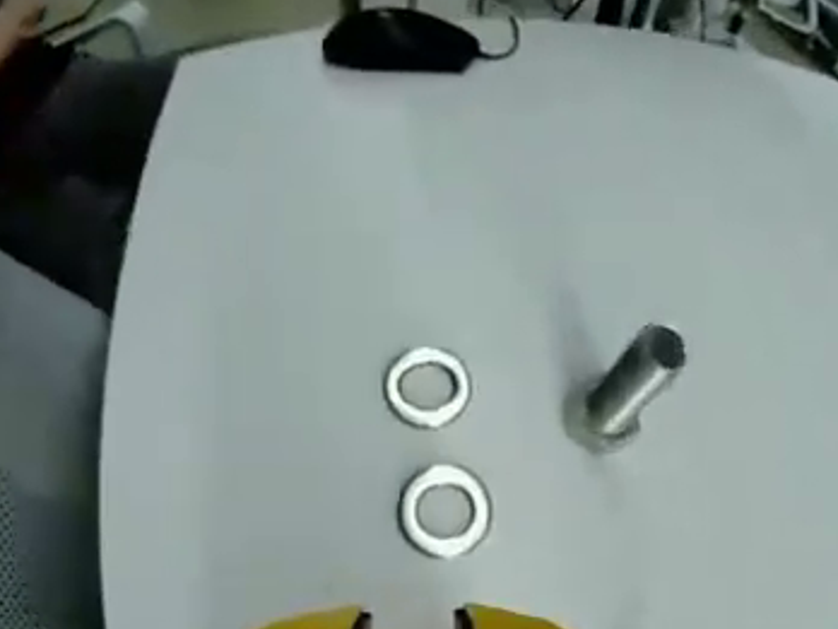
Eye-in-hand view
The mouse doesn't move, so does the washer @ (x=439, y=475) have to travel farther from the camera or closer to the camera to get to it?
farther

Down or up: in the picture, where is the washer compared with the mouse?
down

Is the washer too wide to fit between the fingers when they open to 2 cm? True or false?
true

